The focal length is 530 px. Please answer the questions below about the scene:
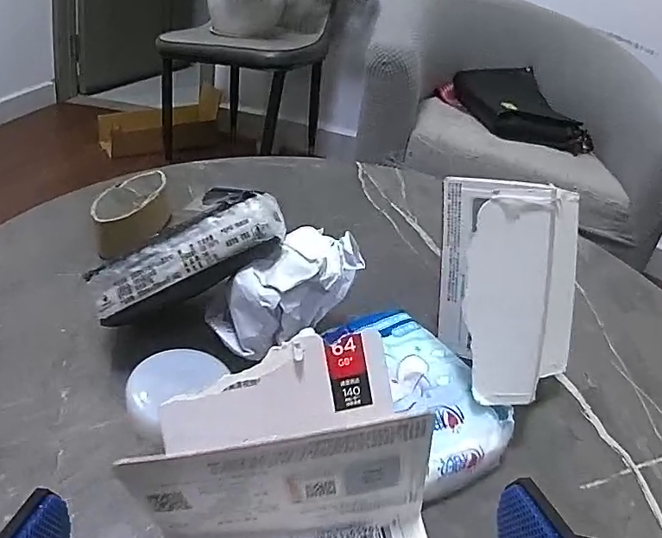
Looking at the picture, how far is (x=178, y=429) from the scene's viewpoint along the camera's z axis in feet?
0.510

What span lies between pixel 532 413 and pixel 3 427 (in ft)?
0.671

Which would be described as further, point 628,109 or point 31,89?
point 31,89

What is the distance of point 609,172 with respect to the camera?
3.533ft

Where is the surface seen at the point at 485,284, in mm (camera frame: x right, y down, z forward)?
(51, 4, 169)

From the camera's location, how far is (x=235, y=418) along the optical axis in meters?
0.158

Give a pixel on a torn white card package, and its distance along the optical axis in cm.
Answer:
(301, 512), 12.7 cm

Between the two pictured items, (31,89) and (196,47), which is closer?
(196,47)

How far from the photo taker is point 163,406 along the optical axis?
156 mm

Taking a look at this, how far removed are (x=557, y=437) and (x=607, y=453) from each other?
0.080 ft

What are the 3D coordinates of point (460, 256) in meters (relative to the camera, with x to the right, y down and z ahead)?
(0.053, -0.006, 0.213)

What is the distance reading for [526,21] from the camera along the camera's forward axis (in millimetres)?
1272

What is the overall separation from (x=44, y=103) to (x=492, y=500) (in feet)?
8.131

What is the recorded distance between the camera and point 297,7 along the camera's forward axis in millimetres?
1442

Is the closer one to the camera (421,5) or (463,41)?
(421,5)

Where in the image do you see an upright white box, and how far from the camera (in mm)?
(513,287), 167 mm

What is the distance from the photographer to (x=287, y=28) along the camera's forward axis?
4.792 ft

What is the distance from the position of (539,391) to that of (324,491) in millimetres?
129

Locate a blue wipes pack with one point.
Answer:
[439,400]

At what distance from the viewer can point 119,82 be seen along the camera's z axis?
2408 mm
